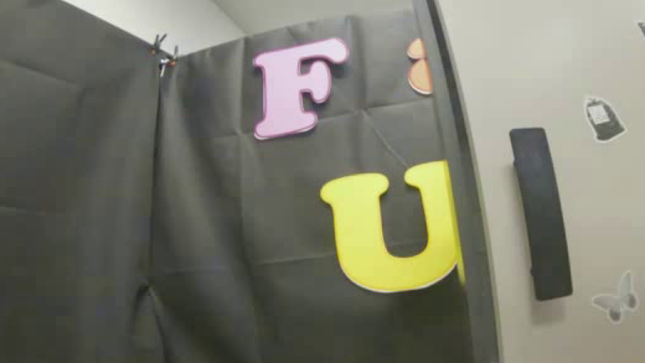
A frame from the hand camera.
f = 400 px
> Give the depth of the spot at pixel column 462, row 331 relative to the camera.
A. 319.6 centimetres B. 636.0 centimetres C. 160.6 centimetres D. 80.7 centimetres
D.
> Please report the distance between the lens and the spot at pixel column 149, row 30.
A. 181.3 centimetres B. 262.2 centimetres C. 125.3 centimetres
A.
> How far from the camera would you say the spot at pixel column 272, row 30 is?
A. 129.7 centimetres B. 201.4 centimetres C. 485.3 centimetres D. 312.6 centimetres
A.
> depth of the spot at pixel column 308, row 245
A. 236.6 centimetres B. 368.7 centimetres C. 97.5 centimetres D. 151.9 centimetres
C.
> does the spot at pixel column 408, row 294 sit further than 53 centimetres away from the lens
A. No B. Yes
B.
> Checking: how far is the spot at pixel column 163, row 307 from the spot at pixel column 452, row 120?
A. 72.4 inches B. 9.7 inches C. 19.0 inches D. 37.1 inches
D.
